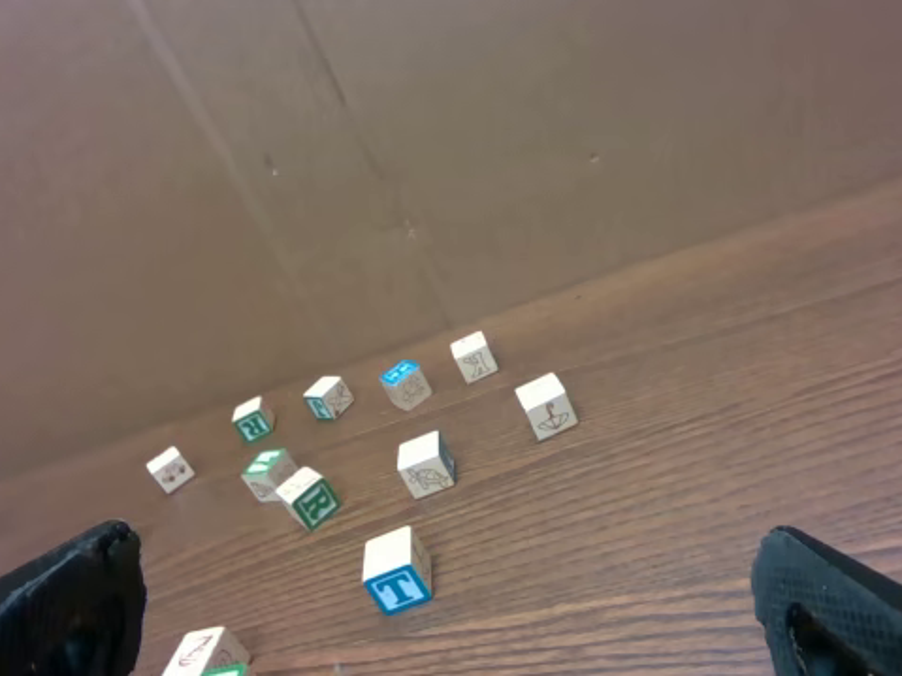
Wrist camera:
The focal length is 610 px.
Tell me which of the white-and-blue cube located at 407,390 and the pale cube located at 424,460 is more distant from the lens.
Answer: That's the white-and-blue cube.
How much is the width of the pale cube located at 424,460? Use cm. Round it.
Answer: I'd estimate 3 cm.
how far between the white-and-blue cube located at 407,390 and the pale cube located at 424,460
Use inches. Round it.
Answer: Straight line: 5 in.
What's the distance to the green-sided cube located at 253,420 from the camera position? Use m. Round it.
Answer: Roughly 0.60 m from the viewpoint.
